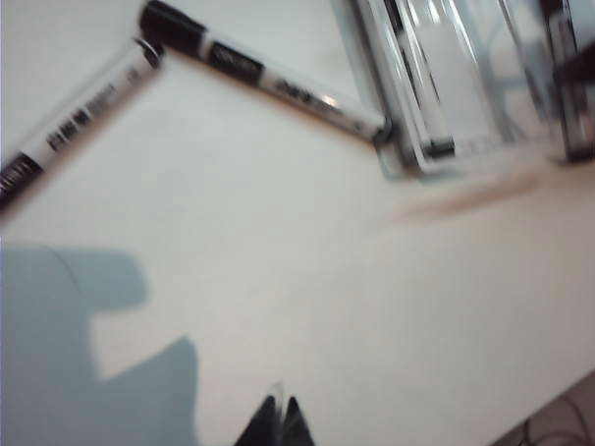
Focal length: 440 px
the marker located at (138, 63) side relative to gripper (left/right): Left.
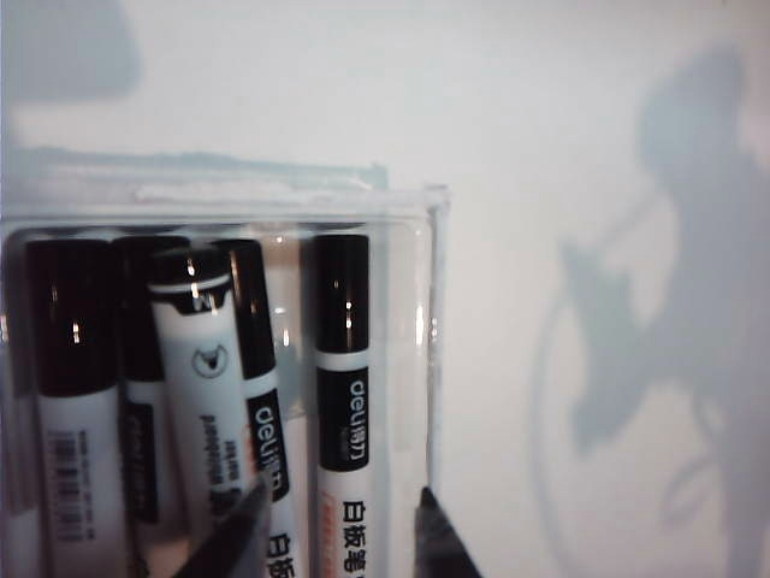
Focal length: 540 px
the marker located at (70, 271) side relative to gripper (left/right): Left.
